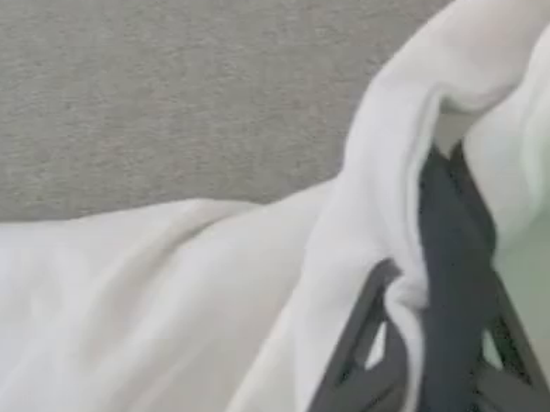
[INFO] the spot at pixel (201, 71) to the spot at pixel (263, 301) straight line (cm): 11
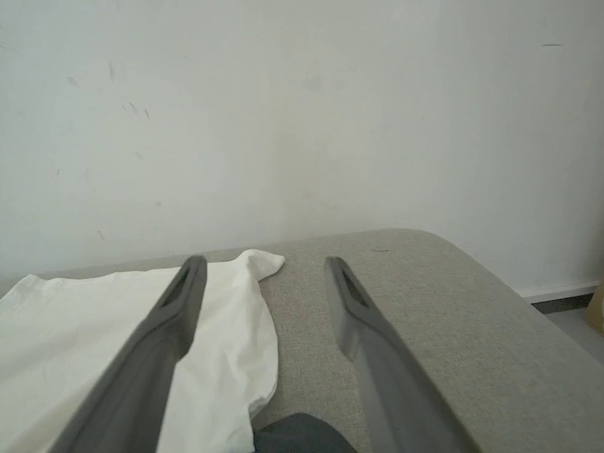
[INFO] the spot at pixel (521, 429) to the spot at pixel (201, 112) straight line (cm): 51
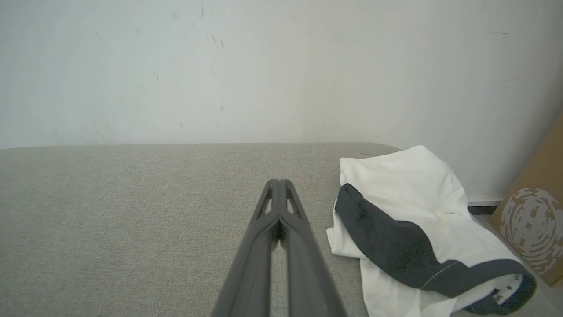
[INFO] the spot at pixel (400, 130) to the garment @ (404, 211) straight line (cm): 43
